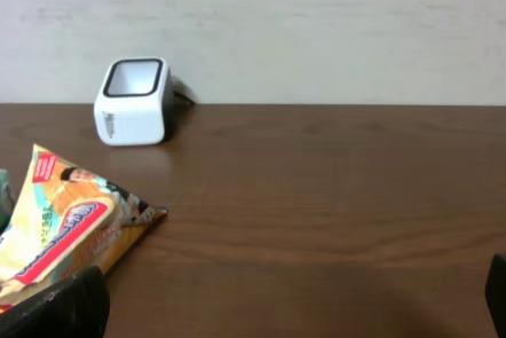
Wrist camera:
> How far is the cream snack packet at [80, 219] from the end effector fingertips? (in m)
0.248
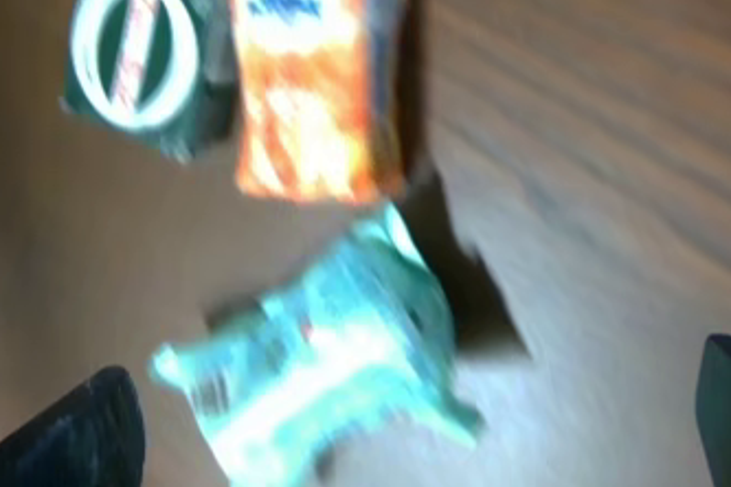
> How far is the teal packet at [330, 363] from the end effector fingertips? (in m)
0.137
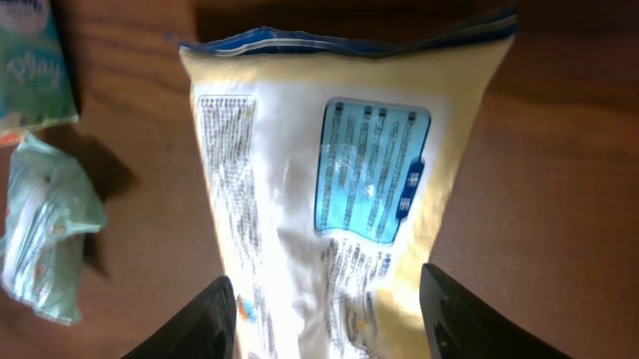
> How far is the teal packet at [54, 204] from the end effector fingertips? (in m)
0.167
